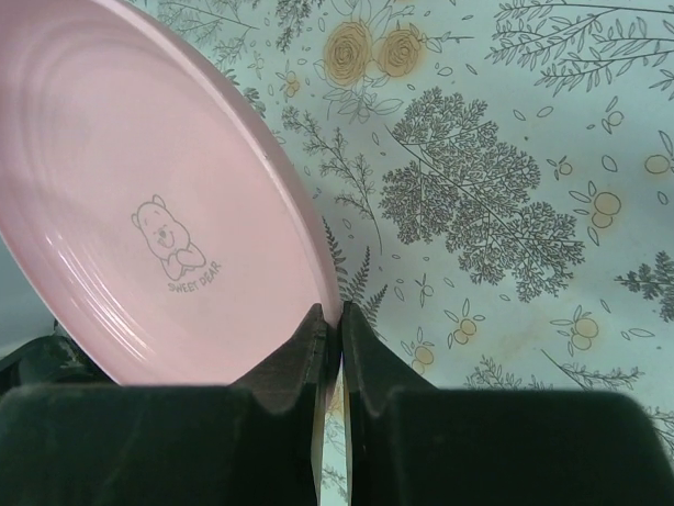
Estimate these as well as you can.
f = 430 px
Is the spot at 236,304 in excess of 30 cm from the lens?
No.
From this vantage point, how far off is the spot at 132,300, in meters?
Depth: 0.224 m.
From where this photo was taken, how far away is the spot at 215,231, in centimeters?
16.8 cm.
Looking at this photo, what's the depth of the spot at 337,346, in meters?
Its depth is about 0.129 m.
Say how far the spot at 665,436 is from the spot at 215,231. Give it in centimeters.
Estimated: 21.7 cm.
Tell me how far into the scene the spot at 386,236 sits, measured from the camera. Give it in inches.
10.8 in or so.
